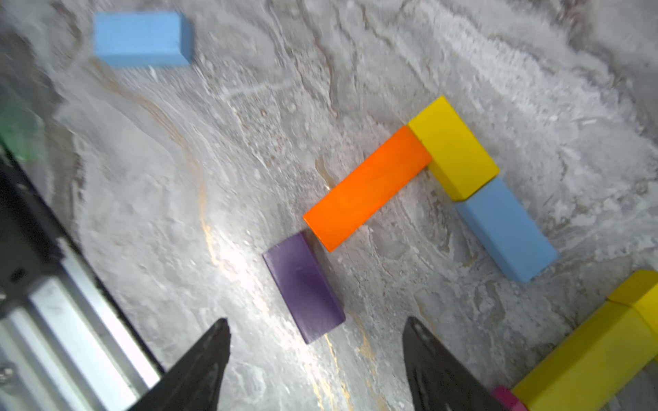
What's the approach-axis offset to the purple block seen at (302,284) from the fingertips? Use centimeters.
around 4.6cm
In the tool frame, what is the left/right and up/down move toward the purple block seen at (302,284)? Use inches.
0.4in left, 0.9in down
